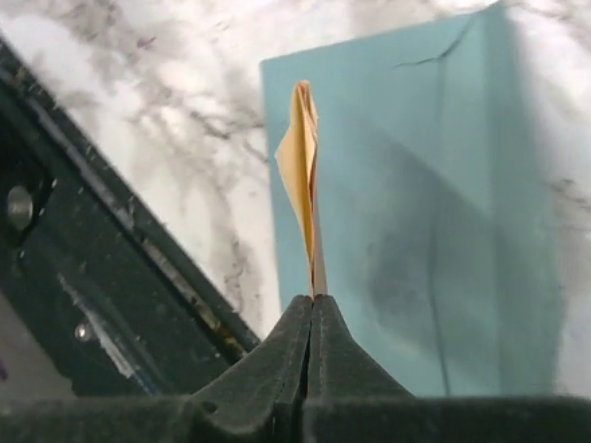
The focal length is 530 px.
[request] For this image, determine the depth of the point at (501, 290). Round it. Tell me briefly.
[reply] Roughly 21 cm.
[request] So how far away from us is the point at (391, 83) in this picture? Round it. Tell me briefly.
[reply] 23 cm from the camera.
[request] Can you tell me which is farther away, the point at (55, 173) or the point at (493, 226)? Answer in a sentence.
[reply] The point at (55, 173) is the more distant one.
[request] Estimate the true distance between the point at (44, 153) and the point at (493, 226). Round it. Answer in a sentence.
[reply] My estimate is 31 cm.
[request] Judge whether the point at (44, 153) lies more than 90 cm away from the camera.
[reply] no
